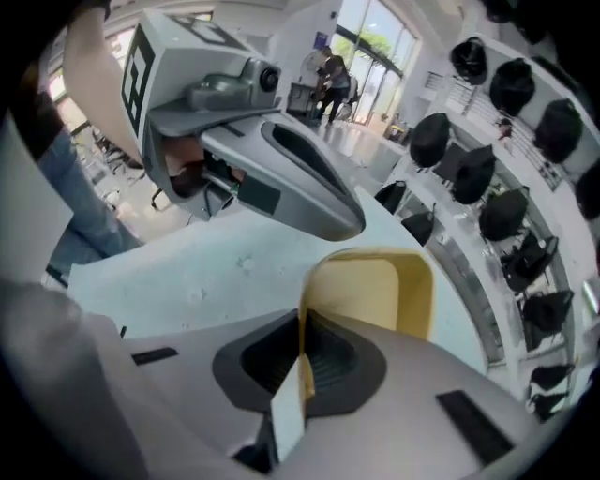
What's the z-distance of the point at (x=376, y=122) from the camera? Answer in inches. 146.2 in
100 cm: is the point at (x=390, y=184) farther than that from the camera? no
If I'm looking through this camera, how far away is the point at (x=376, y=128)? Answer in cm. 381.5 cm
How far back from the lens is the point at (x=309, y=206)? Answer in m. 0.076 m
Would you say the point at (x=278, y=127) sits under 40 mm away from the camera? no
